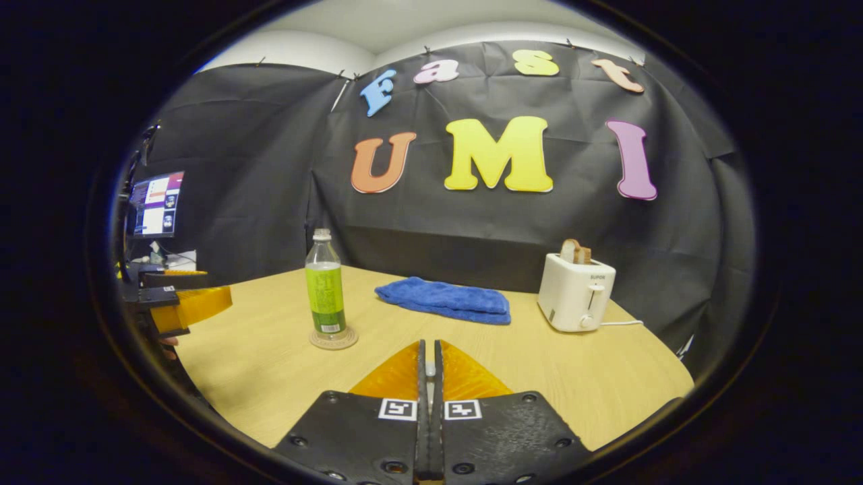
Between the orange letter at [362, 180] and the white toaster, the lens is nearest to the white toaster.
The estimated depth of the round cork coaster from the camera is thirty-four centimetres.
